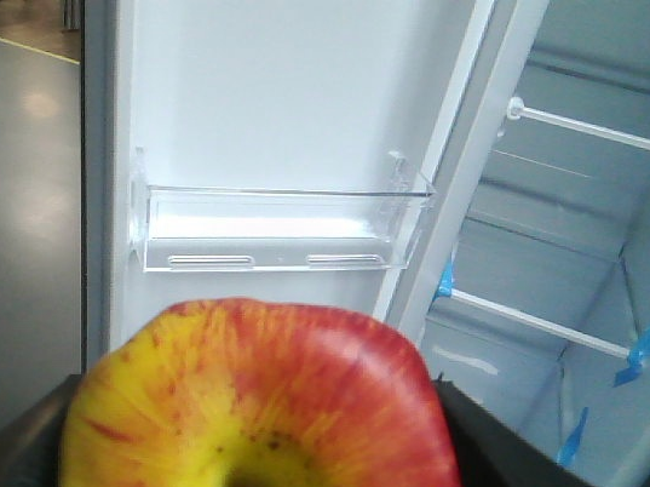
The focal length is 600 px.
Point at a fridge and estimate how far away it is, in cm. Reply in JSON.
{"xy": [430, 166], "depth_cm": 59.9}
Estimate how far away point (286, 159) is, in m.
0.583
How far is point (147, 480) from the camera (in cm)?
8.7
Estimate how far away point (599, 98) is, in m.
1.042
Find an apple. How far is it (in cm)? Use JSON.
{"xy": [258, 441], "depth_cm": 9.3}
